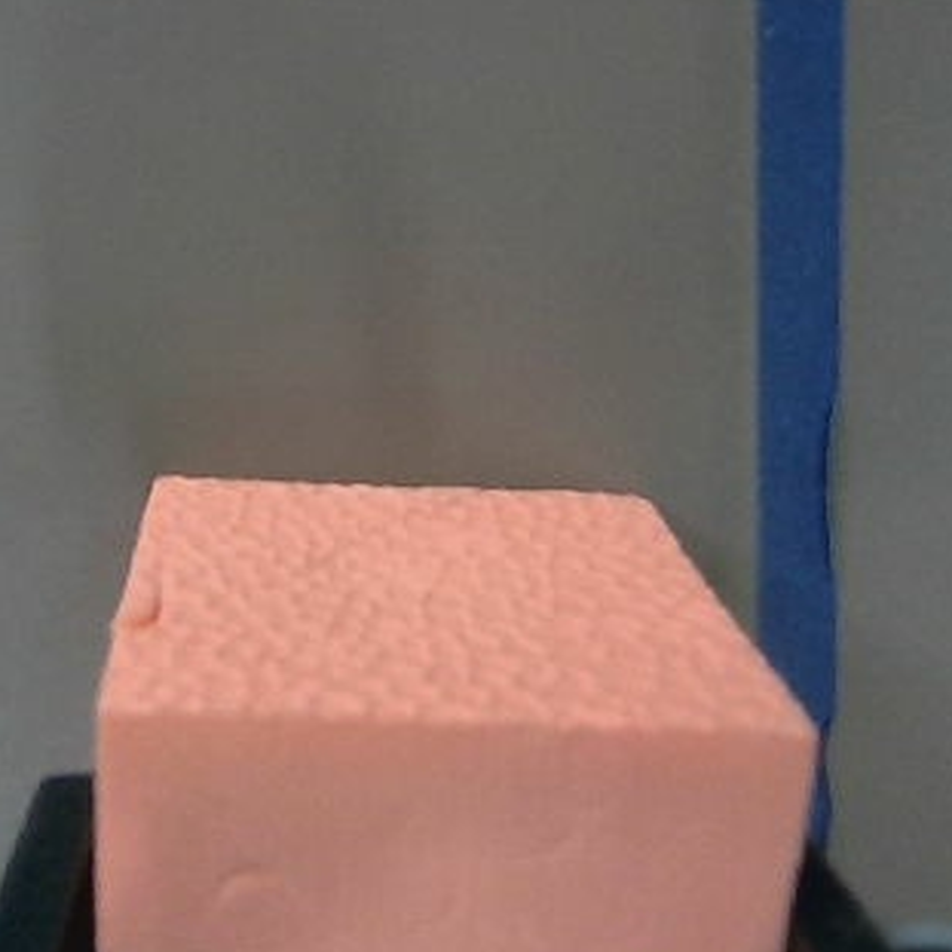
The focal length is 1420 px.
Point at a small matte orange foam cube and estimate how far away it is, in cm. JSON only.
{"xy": [451, 766], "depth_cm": 11.2}
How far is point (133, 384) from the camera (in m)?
0.167
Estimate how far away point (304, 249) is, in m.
0.164
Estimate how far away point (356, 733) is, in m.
0.112
